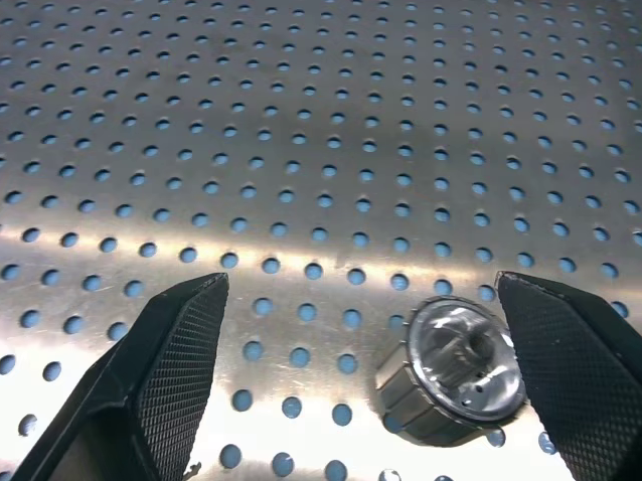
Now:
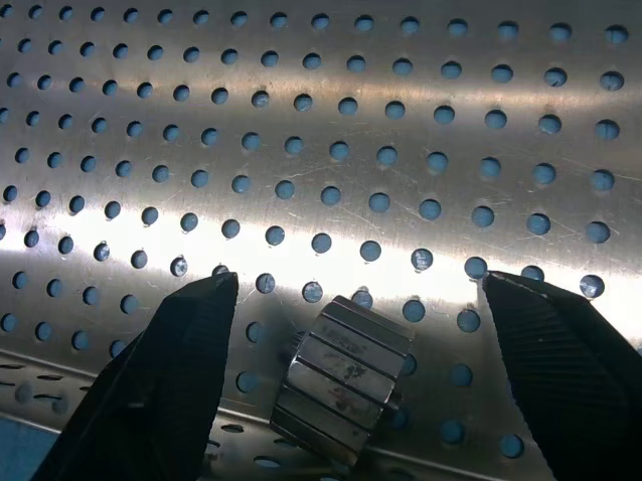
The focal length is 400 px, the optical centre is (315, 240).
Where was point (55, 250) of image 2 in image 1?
out of view
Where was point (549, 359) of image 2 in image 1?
on the gripper
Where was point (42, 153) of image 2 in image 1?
out of view
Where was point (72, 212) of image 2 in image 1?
out of view
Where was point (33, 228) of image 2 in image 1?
out of view
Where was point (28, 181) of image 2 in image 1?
out of view
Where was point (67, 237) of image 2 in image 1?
out of view
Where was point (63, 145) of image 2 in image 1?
out of view
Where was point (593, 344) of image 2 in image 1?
on the gripper
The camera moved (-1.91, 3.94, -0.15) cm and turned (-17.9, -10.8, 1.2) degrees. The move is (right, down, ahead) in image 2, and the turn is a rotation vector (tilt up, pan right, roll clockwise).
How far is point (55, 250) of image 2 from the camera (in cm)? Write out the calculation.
Match in image 1: out of view, so can't triangulate
Estimated depth ≈ 14.6 cm
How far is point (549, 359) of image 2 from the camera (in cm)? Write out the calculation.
Match in image 1: it moves with the camera, so can't triangulate
Estimated depth ≈ 7.6 cm
